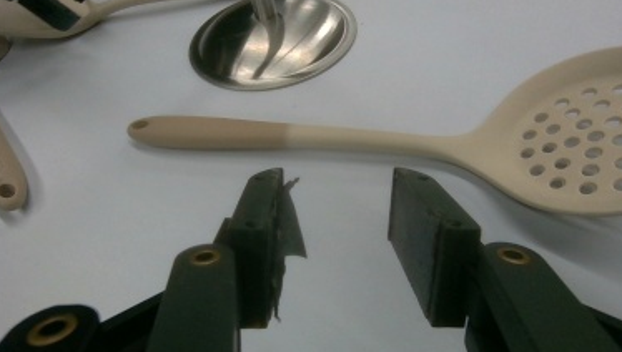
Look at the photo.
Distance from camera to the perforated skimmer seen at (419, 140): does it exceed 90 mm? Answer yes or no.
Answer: Yes
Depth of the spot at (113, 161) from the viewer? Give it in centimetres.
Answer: 25.3 cm
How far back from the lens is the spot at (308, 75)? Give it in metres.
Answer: 0.280 m
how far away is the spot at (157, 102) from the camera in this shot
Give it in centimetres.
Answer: 28.6 cm
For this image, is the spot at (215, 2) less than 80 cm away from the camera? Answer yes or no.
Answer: Yes
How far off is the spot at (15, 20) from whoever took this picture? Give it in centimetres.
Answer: 33.9 cm
